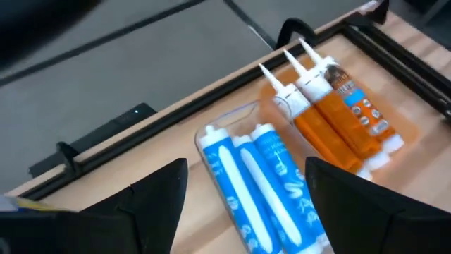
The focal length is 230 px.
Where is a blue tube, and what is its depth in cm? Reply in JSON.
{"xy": [234, 179], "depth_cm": 33.4}
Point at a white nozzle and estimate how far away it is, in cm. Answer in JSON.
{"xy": [317, 58], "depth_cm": 46.8}
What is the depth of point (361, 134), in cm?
41.4
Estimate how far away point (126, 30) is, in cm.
183.6
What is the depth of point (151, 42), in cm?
178.8
